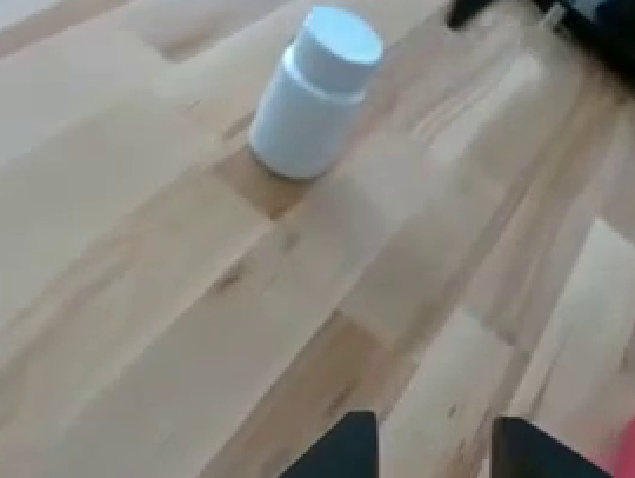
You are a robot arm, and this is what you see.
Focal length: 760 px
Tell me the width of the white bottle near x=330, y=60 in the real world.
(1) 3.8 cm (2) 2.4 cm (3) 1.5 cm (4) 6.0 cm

(1) 3.8 cm

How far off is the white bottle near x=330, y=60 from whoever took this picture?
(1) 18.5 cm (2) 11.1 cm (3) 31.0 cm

(3) 31.0 cm

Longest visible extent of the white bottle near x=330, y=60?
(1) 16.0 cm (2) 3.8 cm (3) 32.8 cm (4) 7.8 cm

(4) 7.8 cm

